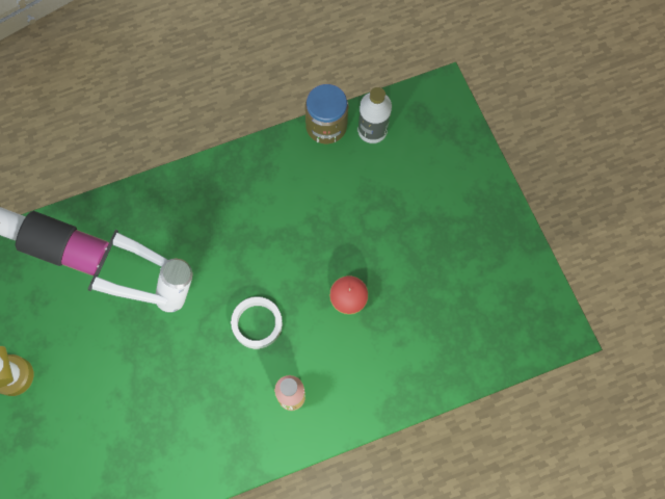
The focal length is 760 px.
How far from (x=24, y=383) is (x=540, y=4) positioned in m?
2.153

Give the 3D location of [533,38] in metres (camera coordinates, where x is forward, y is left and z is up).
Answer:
(2.659, -0.696, 0.729)

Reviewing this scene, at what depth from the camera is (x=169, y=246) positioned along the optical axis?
152.3cm

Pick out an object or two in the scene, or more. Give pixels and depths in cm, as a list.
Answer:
- can (174,284): 122.9 cm
- jar (326,113): 149.9 cm
- bottle (374,115): 149.4 cm

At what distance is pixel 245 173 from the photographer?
1.575 meters

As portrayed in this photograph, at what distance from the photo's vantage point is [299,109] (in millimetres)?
2564

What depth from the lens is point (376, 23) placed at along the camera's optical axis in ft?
8.765

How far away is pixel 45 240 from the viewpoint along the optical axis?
1.232 m

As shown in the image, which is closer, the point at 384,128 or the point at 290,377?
the point at 290,377

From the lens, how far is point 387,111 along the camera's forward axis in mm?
1498

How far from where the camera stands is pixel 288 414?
142.5 centimetres

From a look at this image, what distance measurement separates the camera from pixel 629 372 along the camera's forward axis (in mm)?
2307

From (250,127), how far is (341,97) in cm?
107.7

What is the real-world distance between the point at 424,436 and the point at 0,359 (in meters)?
1.307

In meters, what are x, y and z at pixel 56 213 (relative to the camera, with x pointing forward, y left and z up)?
(1.542, 0.567, 0.074)

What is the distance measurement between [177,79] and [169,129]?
19.0 cm
